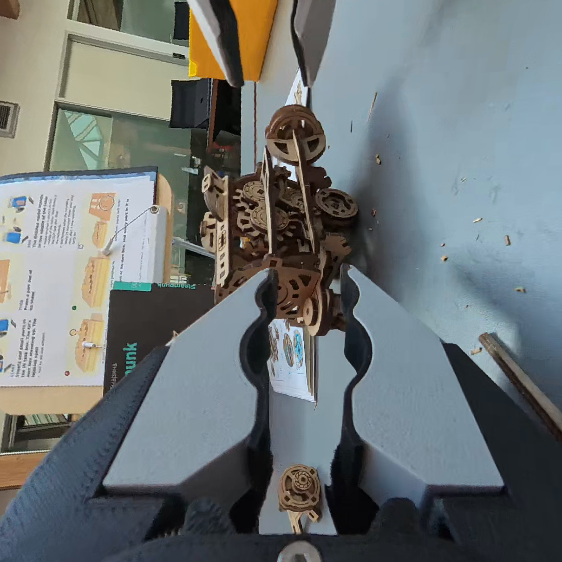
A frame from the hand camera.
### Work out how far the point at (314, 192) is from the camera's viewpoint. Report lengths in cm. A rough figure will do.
Depth: 22 centimetres.

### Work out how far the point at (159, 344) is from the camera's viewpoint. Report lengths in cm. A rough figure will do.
Depth: 41 centimetres.

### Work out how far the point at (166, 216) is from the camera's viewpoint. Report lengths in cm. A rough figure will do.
Depth: 54 centimetres.

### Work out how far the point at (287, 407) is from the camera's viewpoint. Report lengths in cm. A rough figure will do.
Depth: 35 centimetres.

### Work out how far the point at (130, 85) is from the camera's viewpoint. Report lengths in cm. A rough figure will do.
Depth: 501 centimetres.

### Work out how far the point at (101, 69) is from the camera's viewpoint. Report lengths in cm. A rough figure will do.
Depth: 497 centimetres.

